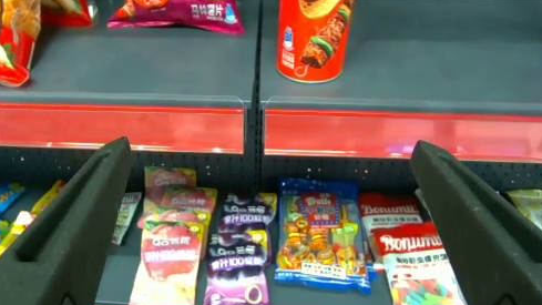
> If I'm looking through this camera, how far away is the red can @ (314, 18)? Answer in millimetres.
308 millimetres
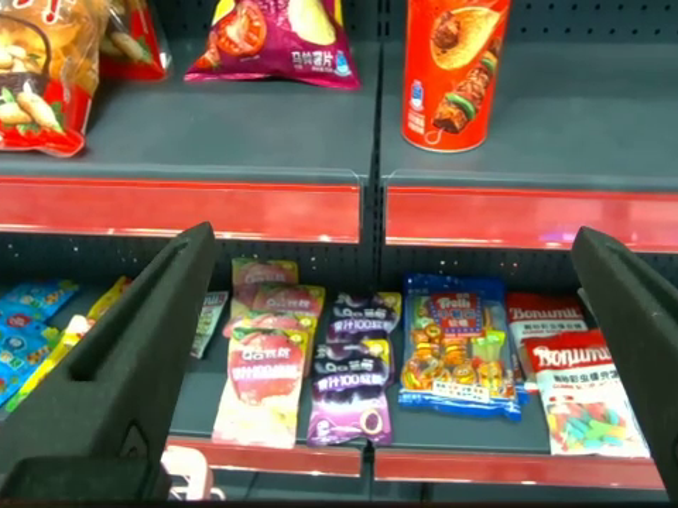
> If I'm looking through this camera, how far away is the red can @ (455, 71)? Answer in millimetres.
295 millimetres
